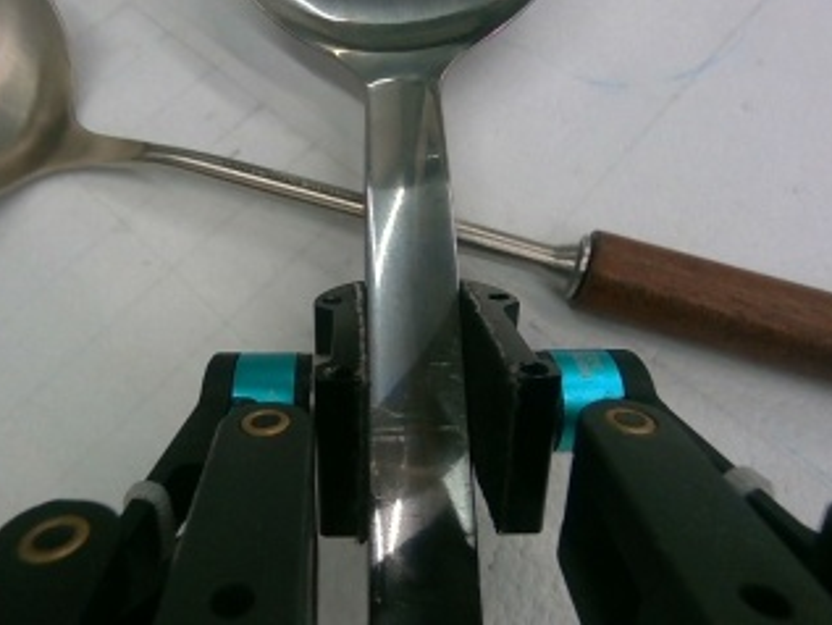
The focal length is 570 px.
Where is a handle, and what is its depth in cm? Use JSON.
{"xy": [801, 329], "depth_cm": 10.6}
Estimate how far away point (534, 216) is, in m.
0.135
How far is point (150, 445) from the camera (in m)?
0.119
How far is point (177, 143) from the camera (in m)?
0.147
